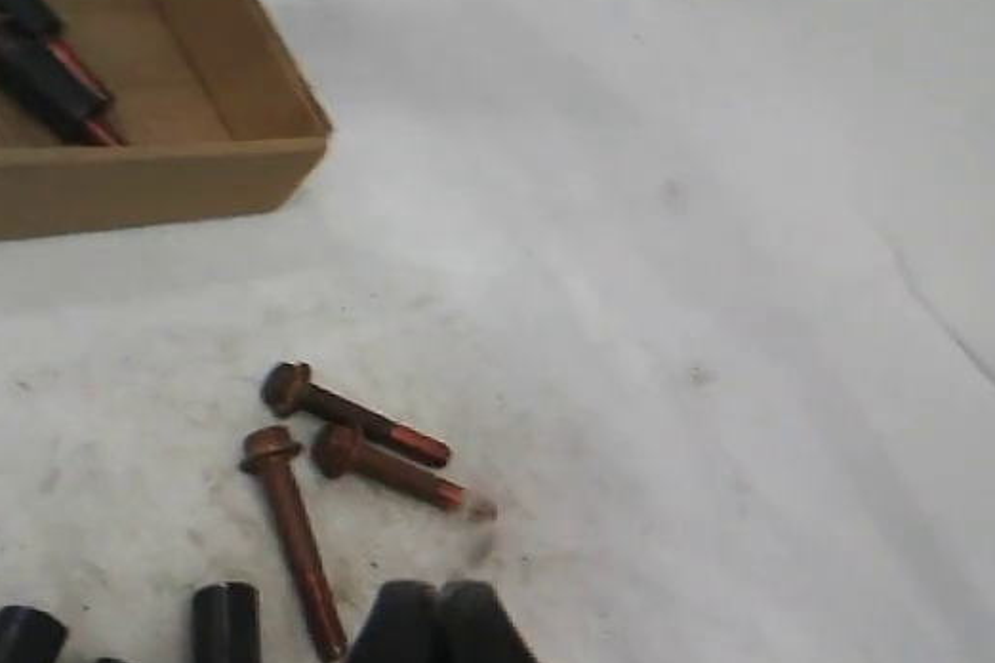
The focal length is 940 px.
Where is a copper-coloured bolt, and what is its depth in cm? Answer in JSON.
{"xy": [269, 448], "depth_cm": 28.8}
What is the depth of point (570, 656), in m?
0.330
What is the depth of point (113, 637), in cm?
24.7
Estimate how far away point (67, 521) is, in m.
0.257
